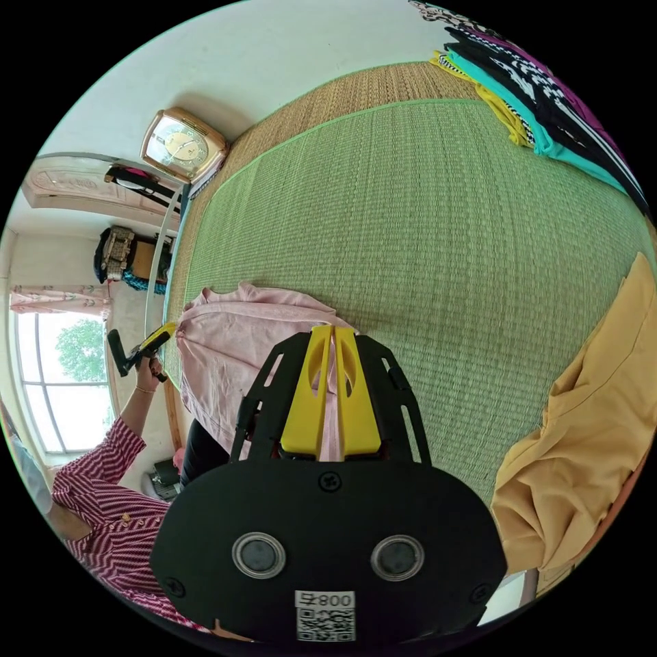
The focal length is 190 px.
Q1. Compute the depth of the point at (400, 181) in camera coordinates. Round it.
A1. around 0.20 m

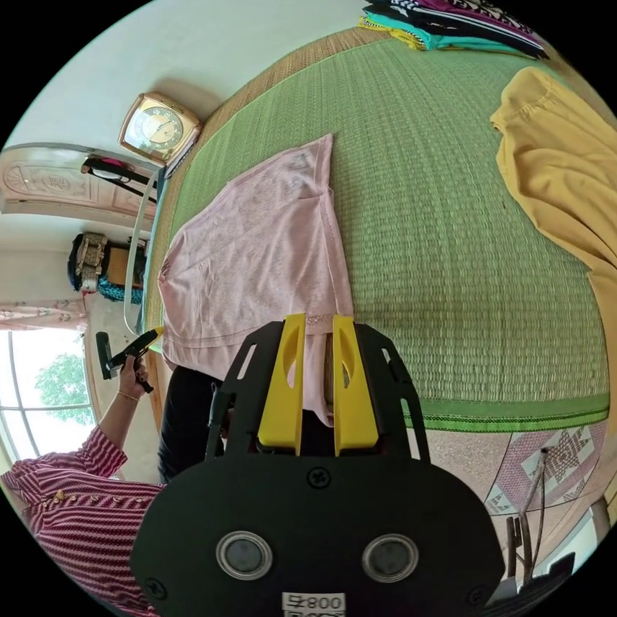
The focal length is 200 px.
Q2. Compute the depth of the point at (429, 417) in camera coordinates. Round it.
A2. around 0.15 m

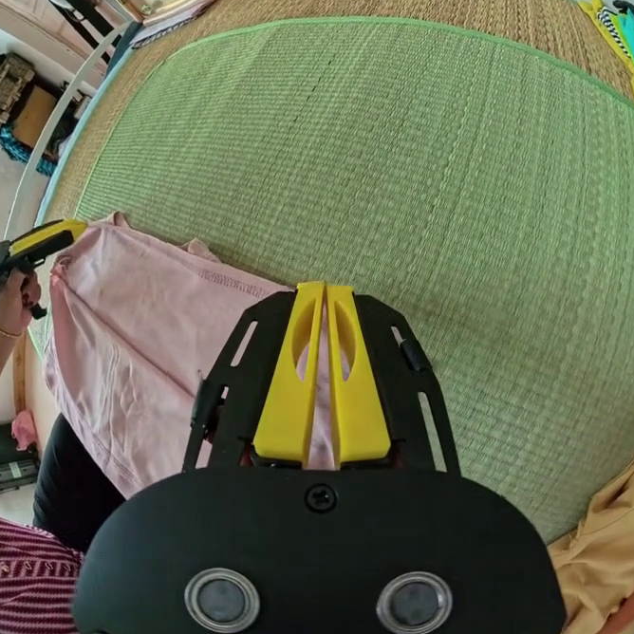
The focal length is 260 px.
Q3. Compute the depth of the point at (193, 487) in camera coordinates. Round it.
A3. around 0.05 m

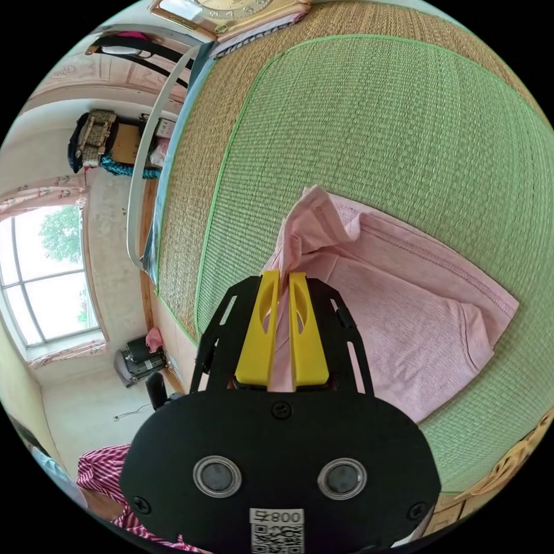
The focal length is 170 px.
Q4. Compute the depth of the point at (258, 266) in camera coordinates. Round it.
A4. around 0.25 m

